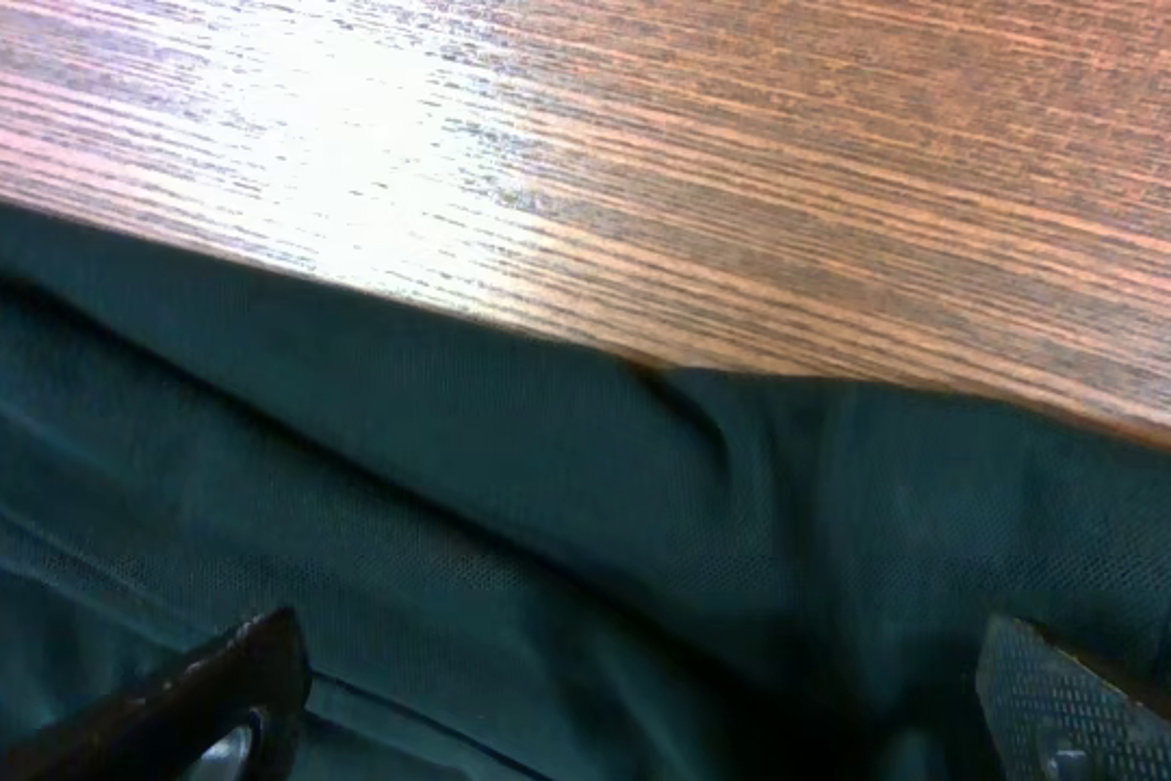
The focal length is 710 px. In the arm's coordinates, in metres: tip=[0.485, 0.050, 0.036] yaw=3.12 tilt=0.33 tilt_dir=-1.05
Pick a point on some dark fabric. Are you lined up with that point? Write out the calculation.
Dark fabric: pixel (634, 573)
Spot straight below the gripper: (698, 539)
Gap right in the image ~ -0.013 m
Gap up in the image ~ -0.008 m
Image right, in the arm's axes = (cos(yaw), sin(yaw)) = (cos(3.12), sin(3.12)) = (-1.000, 0.022)
Image up, in the arm's axes = (-sin(yaw), cos(yaw)) = (-0.022, -1.000)
Move = gap right * image right + gap up * image up = -0.013 * (-1.000, 0.022) + (-0.008) * (-0.022, -1.000) = (0.013, 0.008) m
Target = tip + move = (0.485, 0.050) + (0.013, 0.008) = (0.498, 0.058) m
Length of the move = sqrt(0.013**2 + 0.008**2) = 0.015 m
Lined up (within 0.02 m)? 0.015 < 0.02, so yes
